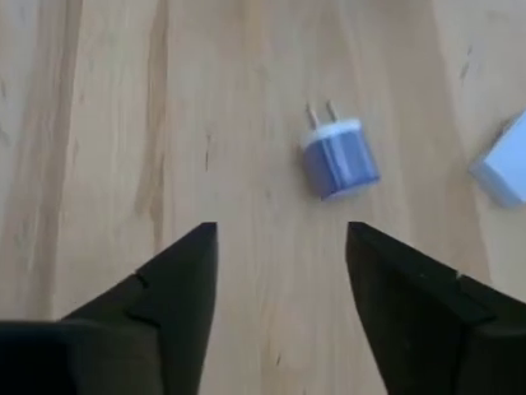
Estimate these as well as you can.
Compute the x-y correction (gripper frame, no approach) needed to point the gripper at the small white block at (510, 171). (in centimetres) The sideways and vertical offset from the gripper's axis to the small white block at (510, 171) is 15.0 centimetres to the right and 3.3 centimetres down.
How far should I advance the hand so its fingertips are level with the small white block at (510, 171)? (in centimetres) The forward distance from the fingertips along the gripper's axis to the small white block at (510, 171) is 13.4 centimetres.
